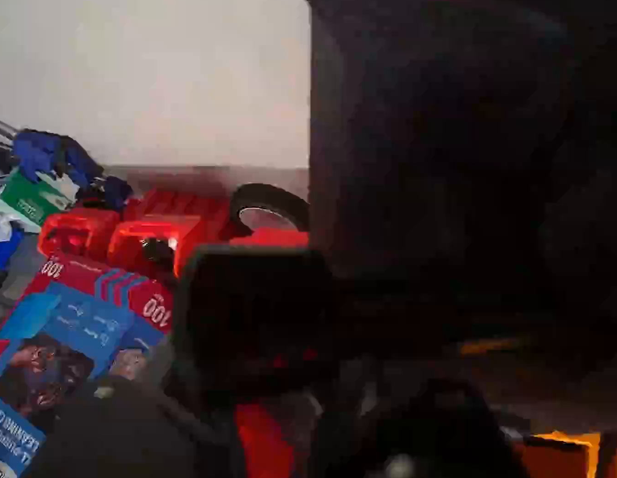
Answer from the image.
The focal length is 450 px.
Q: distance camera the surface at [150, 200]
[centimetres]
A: 60.6 centimetres
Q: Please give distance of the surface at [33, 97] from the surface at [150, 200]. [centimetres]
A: 20.3 centimetres
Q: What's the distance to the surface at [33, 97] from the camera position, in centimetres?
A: 50.6 centimetres
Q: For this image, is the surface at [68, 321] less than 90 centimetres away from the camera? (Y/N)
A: Y
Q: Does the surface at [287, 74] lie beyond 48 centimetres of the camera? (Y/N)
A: N
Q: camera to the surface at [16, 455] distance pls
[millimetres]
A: 351 millimetres
